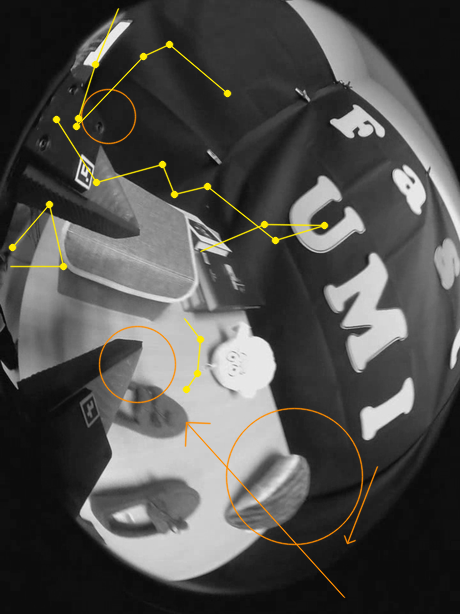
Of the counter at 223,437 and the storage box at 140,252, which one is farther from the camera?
The counter.
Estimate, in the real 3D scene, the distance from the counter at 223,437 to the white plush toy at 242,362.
20.0 cm.
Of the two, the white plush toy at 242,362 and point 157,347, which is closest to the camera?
Point 157,347.
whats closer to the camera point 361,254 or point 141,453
Point 141,453.
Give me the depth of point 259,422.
57.7 cm.
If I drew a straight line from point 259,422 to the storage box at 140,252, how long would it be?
59.1 cm.
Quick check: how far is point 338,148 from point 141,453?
130.9 cm.
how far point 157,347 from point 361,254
81.8 cm.
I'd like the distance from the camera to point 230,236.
102.7 cm.
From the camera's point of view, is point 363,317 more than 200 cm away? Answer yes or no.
No.
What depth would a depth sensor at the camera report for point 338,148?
64.0 cm.
